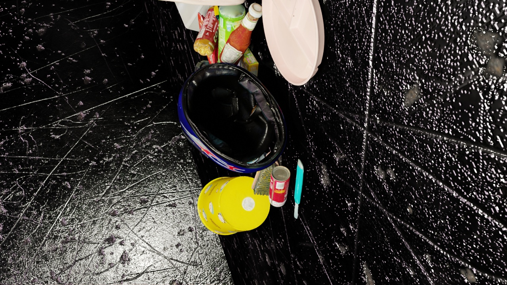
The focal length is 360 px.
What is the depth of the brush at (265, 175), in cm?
109.1
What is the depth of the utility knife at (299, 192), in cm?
96.3
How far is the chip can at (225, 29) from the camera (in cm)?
103.6
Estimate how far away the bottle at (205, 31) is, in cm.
106.0
